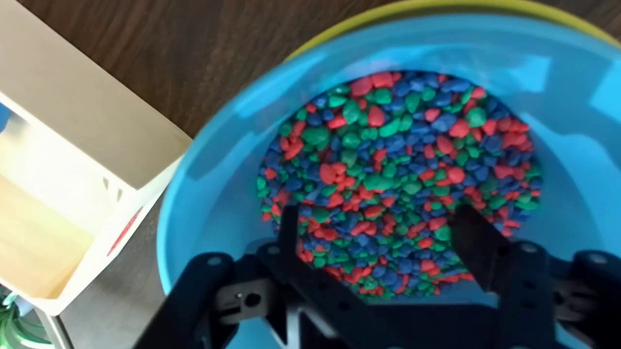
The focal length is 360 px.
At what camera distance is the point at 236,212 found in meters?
0.16

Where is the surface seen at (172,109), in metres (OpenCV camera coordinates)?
(-0.085, -0.041, 0.217)

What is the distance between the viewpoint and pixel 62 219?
26.6 centimetres

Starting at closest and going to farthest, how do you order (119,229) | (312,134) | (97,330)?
(312,134), (119,229), (97,330)

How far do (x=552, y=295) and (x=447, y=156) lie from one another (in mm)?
72

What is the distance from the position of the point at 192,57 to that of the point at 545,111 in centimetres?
17.2

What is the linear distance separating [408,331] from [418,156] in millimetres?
91

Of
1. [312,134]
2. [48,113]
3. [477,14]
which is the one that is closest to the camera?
[477,14]

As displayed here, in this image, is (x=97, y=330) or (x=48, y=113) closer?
(x=48, y=113)

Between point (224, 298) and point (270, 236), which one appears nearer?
point (224, 298)

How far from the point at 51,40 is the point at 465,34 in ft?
0.72

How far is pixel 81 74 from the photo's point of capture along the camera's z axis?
196mm

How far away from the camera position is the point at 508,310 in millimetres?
82

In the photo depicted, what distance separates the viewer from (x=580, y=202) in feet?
0.46

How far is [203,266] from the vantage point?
10.8 centimetres

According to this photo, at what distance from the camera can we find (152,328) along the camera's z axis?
0.275 ft

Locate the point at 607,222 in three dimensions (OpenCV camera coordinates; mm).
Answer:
(110, 17, 133)

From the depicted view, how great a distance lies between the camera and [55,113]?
167 millimetres

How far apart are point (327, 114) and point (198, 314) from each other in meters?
0.09

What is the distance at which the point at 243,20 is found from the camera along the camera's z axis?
0.603 feet

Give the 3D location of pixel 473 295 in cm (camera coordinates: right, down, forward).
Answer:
(8.2, 6.1, 18.2)

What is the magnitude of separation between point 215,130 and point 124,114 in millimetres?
131

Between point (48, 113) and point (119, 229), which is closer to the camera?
point (48, 113)
